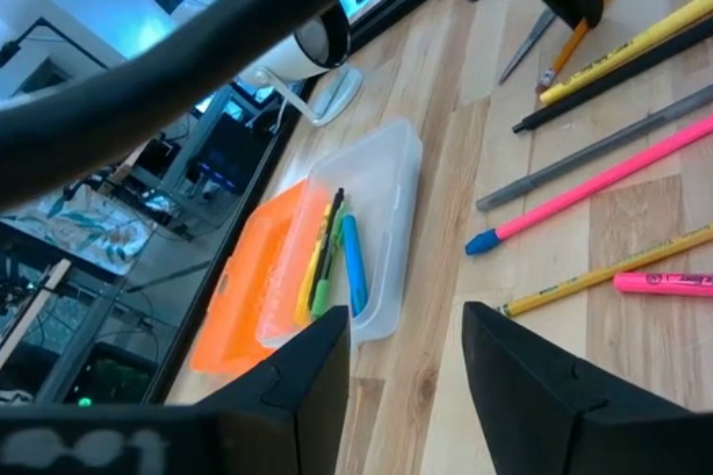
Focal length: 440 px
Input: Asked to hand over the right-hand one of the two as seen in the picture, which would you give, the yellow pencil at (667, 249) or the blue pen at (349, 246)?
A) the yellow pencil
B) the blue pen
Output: A) the yellow pencil
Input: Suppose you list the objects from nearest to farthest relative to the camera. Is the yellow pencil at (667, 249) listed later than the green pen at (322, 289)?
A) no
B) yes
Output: A) no
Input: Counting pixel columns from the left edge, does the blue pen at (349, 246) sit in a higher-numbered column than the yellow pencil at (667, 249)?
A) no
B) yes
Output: A) no
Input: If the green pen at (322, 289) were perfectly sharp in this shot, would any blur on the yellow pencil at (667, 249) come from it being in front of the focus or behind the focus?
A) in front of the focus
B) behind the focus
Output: A) in front of the focus
